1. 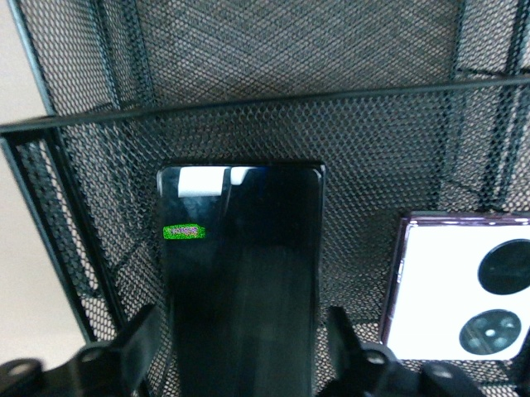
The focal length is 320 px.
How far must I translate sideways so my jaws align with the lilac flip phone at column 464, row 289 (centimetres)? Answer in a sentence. That's 10.8 cm to the right.
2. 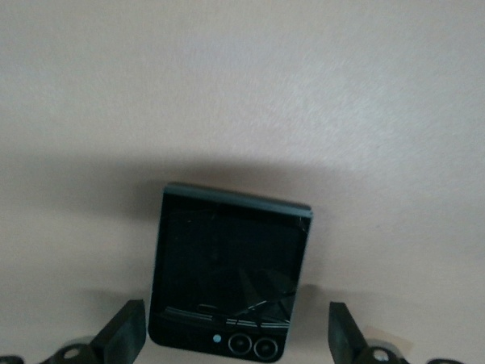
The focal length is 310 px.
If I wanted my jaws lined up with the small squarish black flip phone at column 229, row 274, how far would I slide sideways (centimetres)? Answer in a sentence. I'd say 0.4 cm to the left.
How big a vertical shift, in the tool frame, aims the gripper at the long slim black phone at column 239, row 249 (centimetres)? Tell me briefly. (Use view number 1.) Looks like 3.9 cm up.
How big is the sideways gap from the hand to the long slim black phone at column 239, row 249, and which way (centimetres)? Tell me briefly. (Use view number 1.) About 0.2 cm to the left, I think.
